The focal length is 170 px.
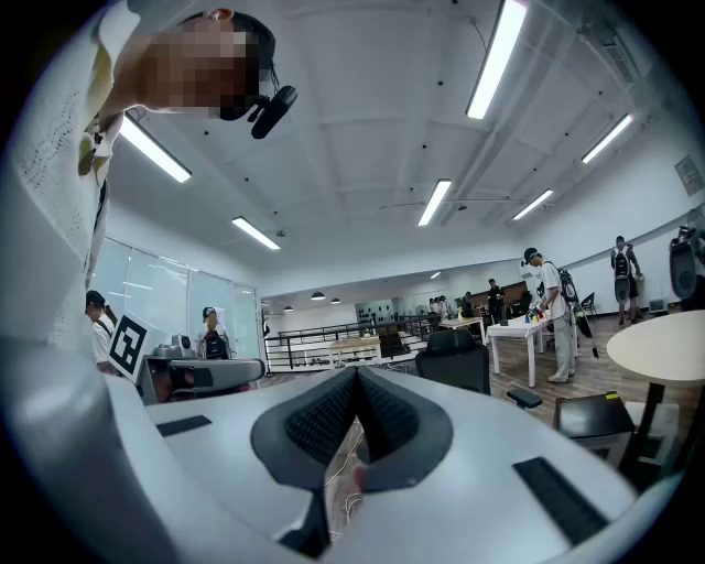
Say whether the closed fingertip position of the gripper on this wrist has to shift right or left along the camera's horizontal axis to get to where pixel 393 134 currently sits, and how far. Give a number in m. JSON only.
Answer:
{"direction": "right", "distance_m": 0.686}

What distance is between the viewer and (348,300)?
6099mm

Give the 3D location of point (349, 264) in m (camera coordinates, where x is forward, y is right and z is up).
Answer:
(4.617, -0.121, 0.574)

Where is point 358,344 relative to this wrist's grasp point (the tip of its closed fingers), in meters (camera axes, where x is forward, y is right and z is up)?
(3.326, 0.105, -1.223)

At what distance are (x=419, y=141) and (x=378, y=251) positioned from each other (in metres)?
2.89

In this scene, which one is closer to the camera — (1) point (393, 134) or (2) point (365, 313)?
(1) point (393, 134)

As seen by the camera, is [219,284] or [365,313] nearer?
[219,284]

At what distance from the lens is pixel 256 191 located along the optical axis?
2.94m

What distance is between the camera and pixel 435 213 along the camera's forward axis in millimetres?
4242

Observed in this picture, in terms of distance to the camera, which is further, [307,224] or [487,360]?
[307,224]

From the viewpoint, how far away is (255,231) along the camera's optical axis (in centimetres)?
276.8

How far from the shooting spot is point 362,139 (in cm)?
228.2

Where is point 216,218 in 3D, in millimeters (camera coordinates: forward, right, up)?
(3306, -3509, 1702)

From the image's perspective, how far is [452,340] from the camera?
1.17 m

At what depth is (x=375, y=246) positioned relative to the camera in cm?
466.2

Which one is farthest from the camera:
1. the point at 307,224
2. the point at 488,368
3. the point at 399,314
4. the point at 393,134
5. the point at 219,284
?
the point at 399,314

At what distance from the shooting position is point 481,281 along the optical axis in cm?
575.1

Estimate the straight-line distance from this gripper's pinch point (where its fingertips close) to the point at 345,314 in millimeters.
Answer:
6104

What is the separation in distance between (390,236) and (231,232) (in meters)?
4.56

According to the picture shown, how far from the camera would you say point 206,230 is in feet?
10.96

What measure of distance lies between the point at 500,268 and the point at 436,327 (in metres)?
3.95

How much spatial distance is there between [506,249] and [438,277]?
2.63 metres

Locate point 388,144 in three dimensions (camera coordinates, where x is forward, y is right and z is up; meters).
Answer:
(2.390, 0.614, 2.519)

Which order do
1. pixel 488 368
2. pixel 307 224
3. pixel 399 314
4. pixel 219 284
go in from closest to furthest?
pixel 488 368
pixel 219 284
pixel 307 224
pixel 399 314

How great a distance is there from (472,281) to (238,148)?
8.04 m

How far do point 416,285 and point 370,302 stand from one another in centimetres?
190.1

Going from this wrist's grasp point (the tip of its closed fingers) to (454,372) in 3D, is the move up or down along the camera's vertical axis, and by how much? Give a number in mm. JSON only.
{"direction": "down", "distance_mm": 611}
